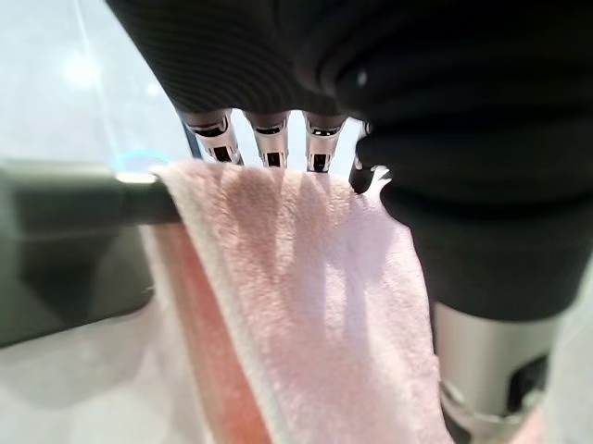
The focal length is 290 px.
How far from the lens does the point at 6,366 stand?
10.8cm

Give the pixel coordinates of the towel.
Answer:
[315, 296]

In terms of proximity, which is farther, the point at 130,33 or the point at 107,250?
the point at 107,250

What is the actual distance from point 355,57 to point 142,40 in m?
0.048

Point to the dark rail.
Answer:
[65, 194]

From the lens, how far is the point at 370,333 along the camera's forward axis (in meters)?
0.138

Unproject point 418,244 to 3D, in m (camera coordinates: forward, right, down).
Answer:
(0.068, 0.027, 0.001)

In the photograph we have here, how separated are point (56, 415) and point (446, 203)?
15.6 cm

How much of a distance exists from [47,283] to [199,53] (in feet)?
0.383

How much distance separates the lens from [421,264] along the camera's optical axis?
7.4 centimetres

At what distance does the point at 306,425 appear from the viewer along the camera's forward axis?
105 mm

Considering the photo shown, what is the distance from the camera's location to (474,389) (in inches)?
3.06

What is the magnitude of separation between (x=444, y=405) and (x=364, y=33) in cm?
10.3

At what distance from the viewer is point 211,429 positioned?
95mm

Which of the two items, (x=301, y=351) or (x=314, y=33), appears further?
(x=301, y=351)

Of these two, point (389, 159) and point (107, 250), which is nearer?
point (389, 159)

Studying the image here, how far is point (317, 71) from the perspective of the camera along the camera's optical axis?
0.067 meters

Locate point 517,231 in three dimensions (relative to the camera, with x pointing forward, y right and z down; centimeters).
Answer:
(5.1, 3.7, -0.1)

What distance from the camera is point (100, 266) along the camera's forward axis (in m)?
0.134
